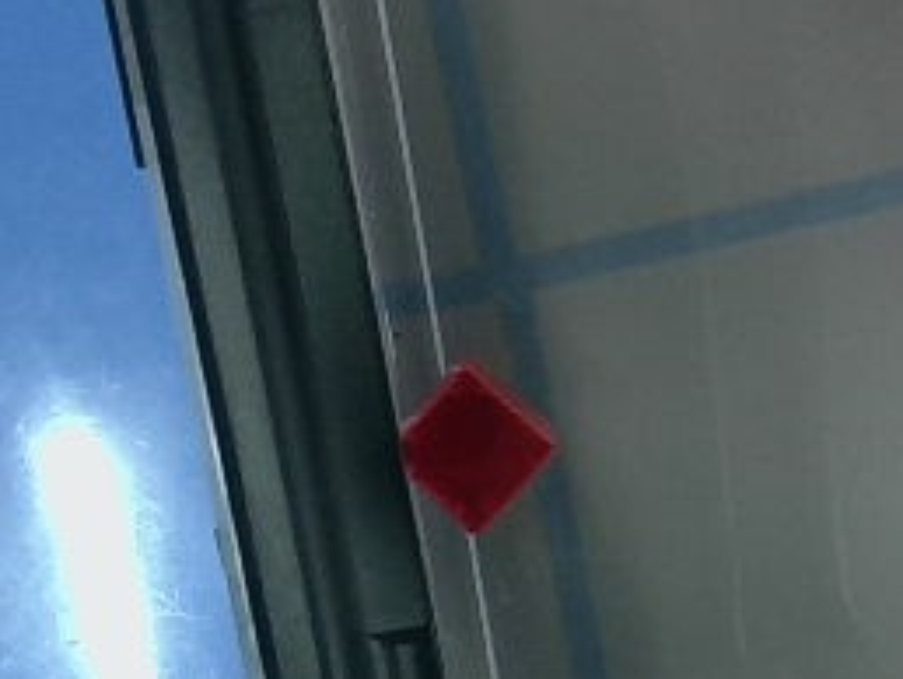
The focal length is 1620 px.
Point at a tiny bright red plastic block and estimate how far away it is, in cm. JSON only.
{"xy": [477, 442], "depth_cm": 40.3}
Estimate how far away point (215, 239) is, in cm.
27.9
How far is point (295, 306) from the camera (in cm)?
28.3
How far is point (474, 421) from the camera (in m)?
0.40
